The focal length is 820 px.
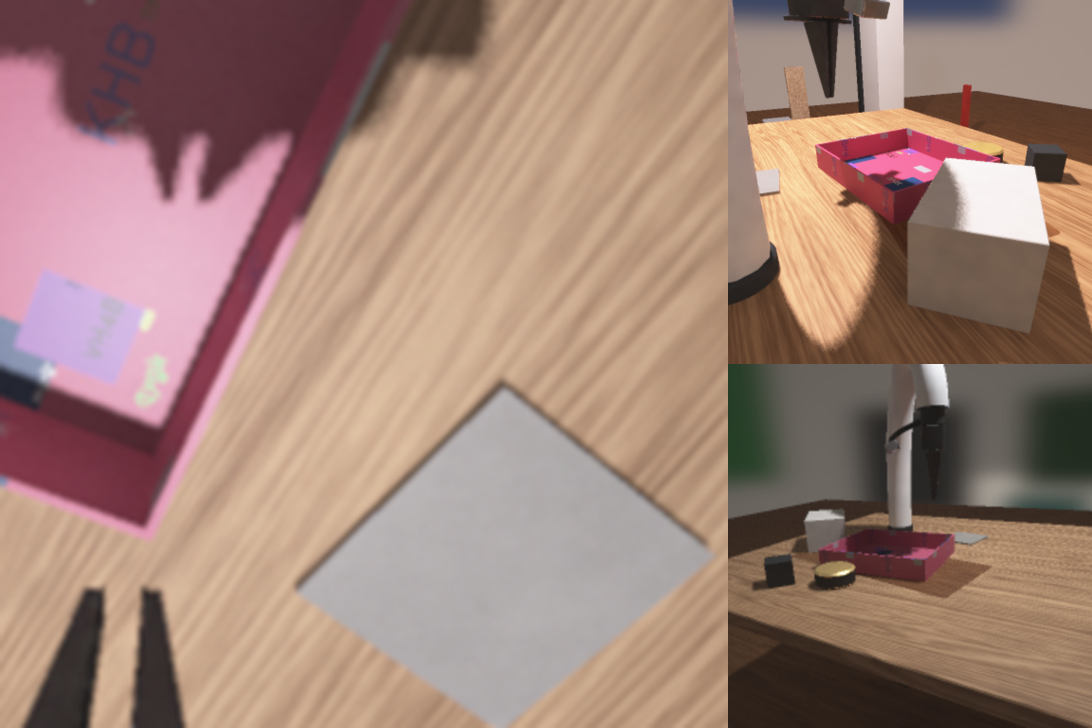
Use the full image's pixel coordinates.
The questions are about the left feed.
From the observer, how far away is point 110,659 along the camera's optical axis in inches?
12.73

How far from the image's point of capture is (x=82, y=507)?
0.240 metres

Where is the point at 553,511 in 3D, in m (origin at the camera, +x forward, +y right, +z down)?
(0.323, 0.064, 0.053)

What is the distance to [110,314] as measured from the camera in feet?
0.865

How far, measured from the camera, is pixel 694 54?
0.890 ft

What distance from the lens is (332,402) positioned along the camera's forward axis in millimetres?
296

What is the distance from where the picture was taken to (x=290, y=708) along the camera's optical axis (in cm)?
34.7

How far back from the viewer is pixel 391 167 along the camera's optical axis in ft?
0.874

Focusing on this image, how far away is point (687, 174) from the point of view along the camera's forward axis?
0.939 feet
